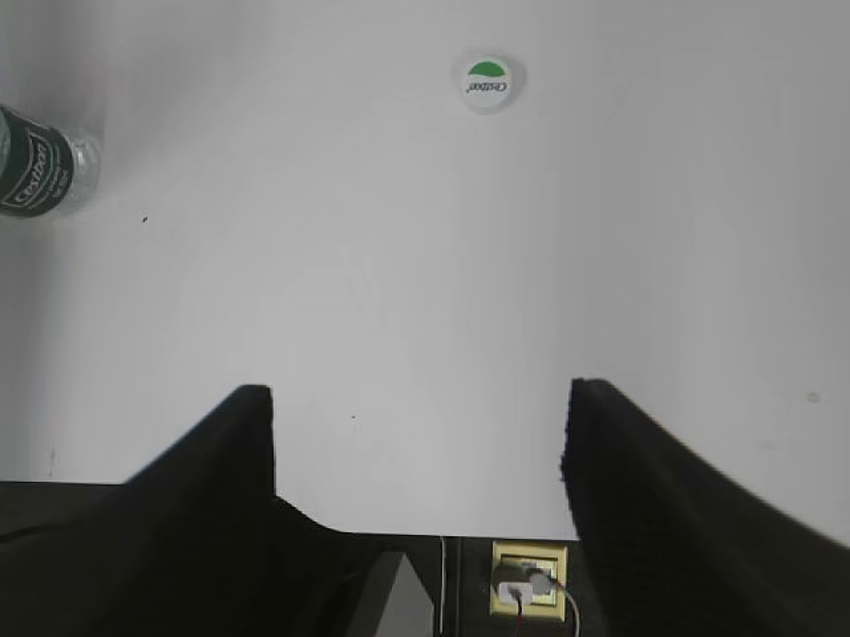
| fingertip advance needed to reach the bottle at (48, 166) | 0.285 m |
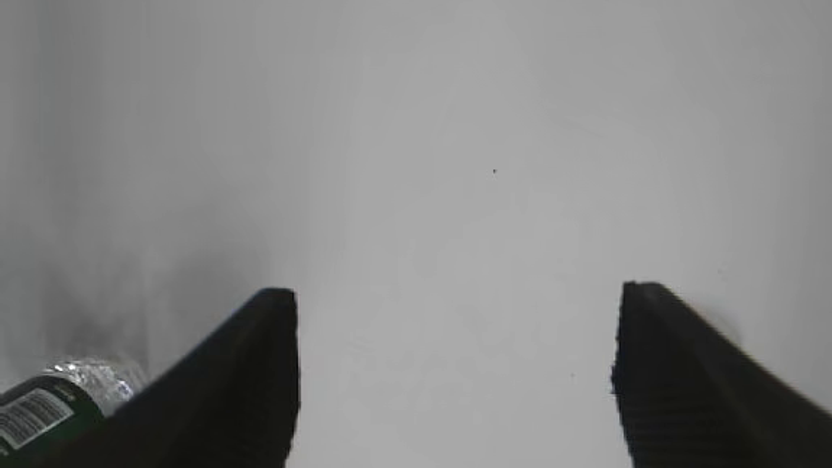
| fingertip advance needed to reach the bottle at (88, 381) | 0.174 m |
